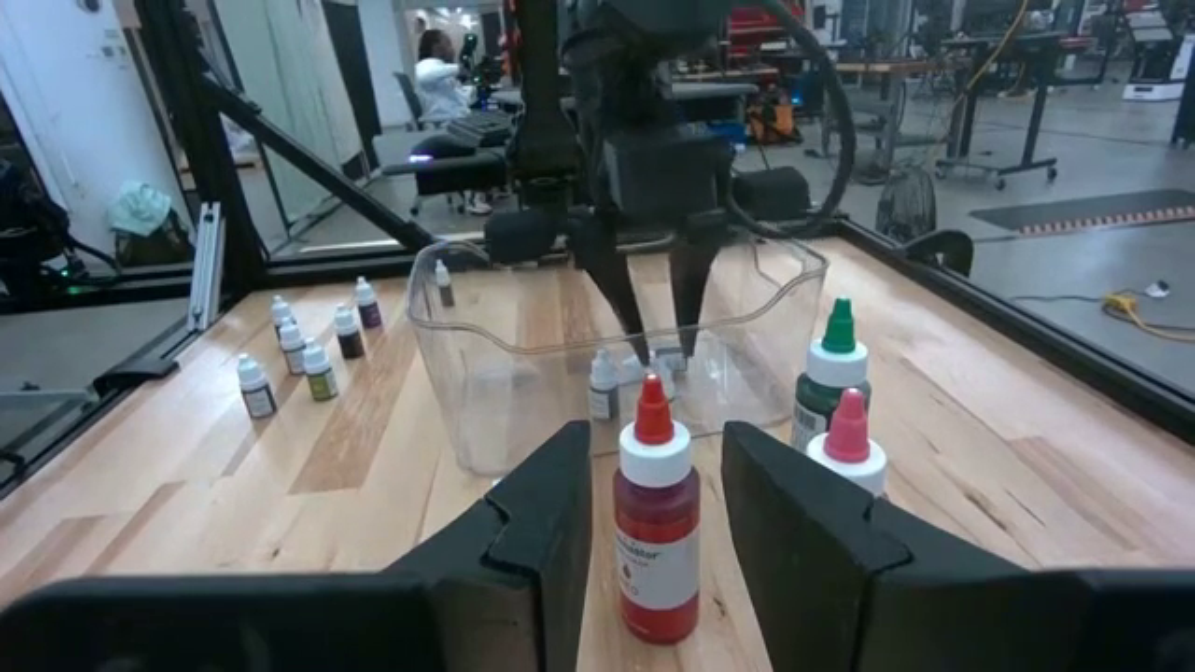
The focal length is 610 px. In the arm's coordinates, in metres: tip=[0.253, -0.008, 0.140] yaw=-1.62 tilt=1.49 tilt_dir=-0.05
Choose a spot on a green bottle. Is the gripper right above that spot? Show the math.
Green bottle: pixel (835, 363)
Spot straight below the gripper: below the image
Error right in the image ~ 0.099 m
Error up in the image ~ 0.160 m
Image right, in the arm's axes = (cos(yaw), sin(yaw)) = (cos(-1.62), sin(-1.62)) = (-0.049, -0.999)
Image up, in the arm's axes = (-sin(yaw), cos(yaw)) = (0.999, -0.049)
Move = error right * image right + error up * image up = 0.099 * (-0.049, -0.999) + 0.160 * (0.999, -0.049) = (0.155, -0.107) m
New position = tip + move = (0.253, -0.008) + (0.155, -0.107) = (0.408, -0.115) m
Length of the move = sqrt(0.155**2 + (-0.107)**2) = 0.188 m
Lined up (within 0.02 m)? 0.188 >= 0.02, so no
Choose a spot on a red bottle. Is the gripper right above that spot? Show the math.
Red bottle: pixel (658, 482)
Spot straight below the gripper: below the image
Error right in the image ~ 0.010 m
Error up in the image ~ 0.089 m
Image right, in the arm's axes = (cos(yaw), sin(yaw)) = (cos(-1.62), sin(-1.62)) = (-0.049, -0.999)
Image up, in the arm's axes = (-sin(yaw), cos(yaw)) = (0.999, -0.049)
Move = error right * image right + error up * image up = 0.010 * (-0.049, -0.999) + 0.089 * (0.999, -0.049) = (0.088, -0.014) m
New position = tip + move = (0.253, -0.008) + (0.088, -0.014) = (0.341, -0.022) m
Length of the move = sqrt(0.088**2 + (-0.014)**2) = 0.089 m
Lined up (within 0.02 m)? 0.089 >= 0.02, so no
